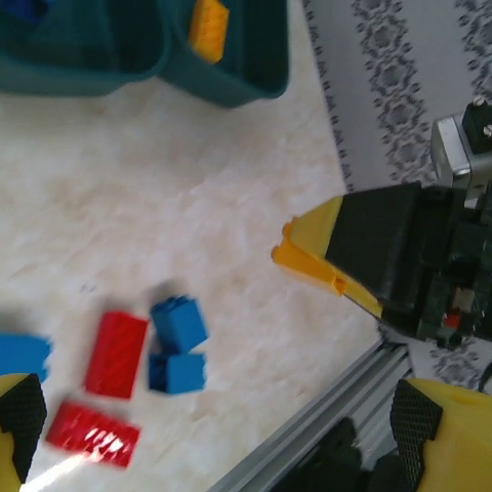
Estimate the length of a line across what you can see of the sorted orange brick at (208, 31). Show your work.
Actual size ≈ 3.9 cm
Endpoints: (189, 29), (226, 33)
Apparent size = √((226 − 189)² + (33 − 29)²) = 37 px
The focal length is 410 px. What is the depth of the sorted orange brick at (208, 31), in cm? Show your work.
Distance = focal length × actual size / apparent size = 410 × 3.9 / 37 = 43.2 cm
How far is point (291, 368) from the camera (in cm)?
47.6
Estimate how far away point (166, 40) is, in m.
0.318
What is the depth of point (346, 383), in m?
0.556
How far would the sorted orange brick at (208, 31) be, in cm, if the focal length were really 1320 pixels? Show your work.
Distance = focal length × actual size / apparent size = 1320 × 3.9 / 37 = 139.1 cm
